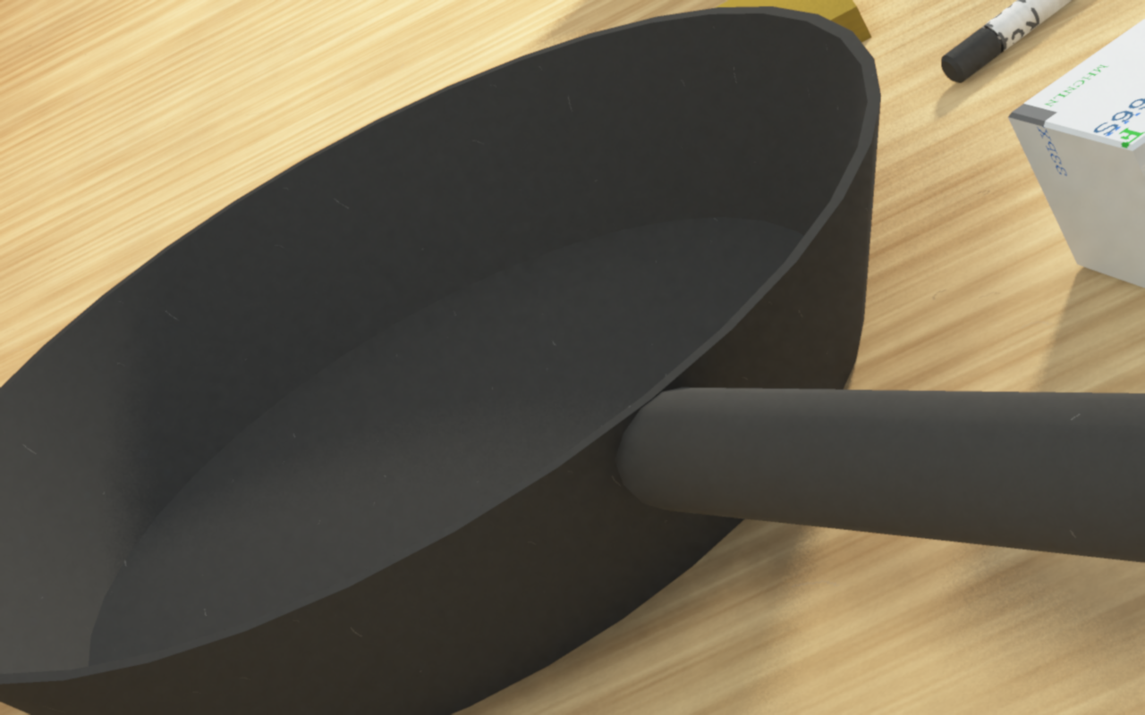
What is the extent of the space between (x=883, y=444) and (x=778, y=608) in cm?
10.1

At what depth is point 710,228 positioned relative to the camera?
0.642 meters

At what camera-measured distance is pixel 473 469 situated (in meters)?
0.593

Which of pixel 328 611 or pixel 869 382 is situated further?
pixel 869 382

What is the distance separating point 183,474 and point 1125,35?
257 millimetres

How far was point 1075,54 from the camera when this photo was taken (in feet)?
2.085

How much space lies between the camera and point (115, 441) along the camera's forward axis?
66.1cm

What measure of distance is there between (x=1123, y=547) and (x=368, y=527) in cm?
27.0

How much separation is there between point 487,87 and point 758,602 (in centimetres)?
22.3

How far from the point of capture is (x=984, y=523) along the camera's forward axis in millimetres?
376

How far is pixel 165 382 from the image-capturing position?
67.4 centimetres

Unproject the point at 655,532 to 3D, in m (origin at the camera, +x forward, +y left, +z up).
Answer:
(0.506, -0.015, -0.032)

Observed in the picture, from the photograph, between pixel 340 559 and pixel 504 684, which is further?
pixel 340 559

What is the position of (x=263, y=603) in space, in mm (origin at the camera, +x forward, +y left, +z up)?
(586, 66, -53)

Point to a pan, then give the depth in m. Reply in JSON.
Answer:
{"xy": [482, 365], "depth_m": 0.638}

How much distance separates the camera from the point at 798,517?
0.432 metres

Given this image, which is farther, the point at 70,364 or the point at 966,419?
the point at 70,364

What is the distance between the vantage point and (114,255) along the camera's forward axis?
86.2 centimetres
